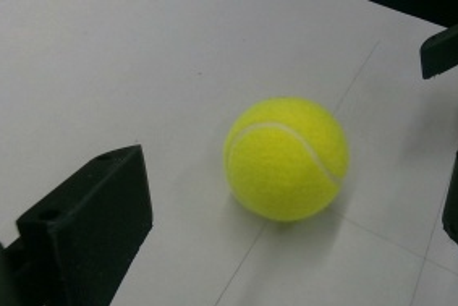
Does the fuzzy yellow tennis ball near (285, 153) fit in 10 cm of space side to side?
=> yes
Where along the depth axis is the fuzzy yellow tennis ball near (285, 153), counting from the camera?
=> 164 mm from the camera.
